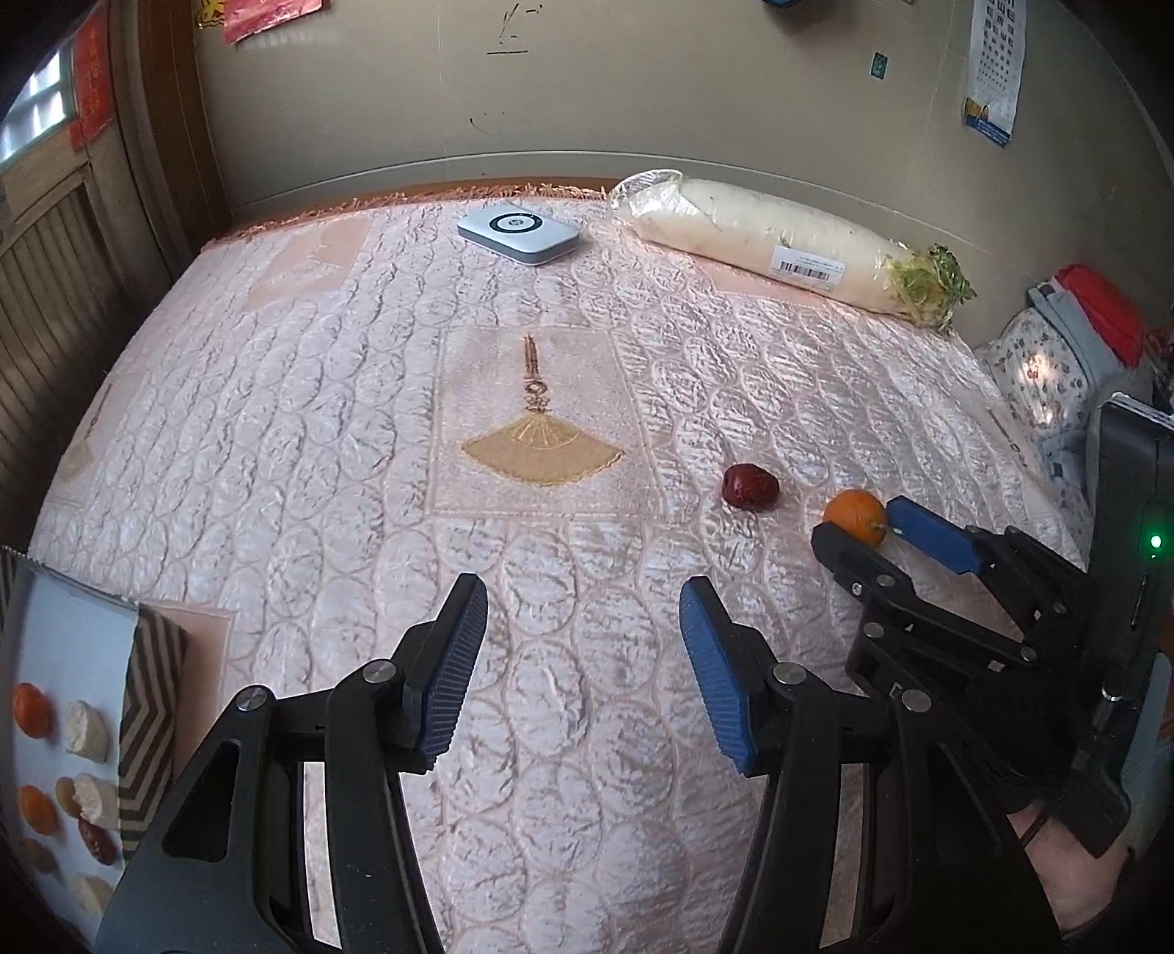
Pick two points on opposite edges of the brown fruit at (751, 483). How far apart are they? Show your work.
Physical span: about 2.0 cm
Edges: (746, 509), (755, 465)
Span in pixels = sqrt((755 - 746)^2 + (509 - 465)^2) = 45 px
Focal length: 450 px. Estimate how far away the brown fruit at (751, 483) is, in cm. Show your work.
Distance from the camera = focal length * physical span / span in pixels = 450 * 2.0 / 45 = 20.0 cm
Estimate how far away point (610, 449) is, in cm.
21.7
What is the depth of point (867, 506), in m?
0.173
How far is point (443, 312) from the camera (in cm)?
27.1
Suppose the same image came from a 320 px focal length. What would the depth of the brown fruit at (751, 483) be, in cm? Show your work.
Distance from the camera = focal length * physical span / span in pixels = 320 * 2.0 / 45 = 14.2 cm
